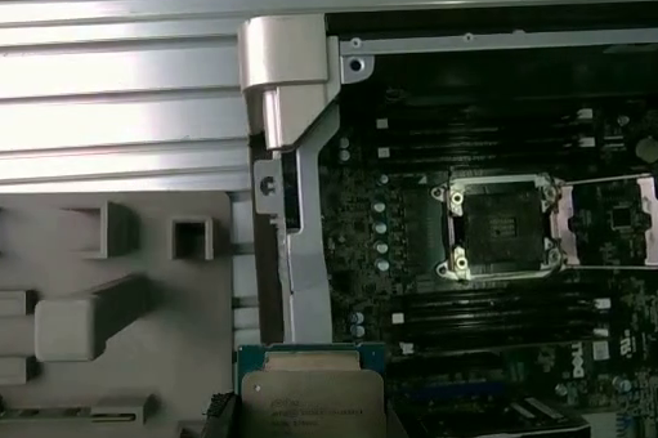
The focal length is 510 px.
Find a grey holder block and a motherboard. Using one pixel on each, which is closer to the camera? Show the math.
Grey holder block: pixel (75, 326), depth ≈ 23.4 cm
Motherboard: pixel (507, 242), depth ≈ 36.9 cm
Comparison: 23.4 < 36.9
Answer: grey holder block
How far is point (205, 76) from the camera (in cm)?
38.6
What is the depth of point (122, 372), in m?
0.371
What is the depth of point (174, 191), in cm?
37.9
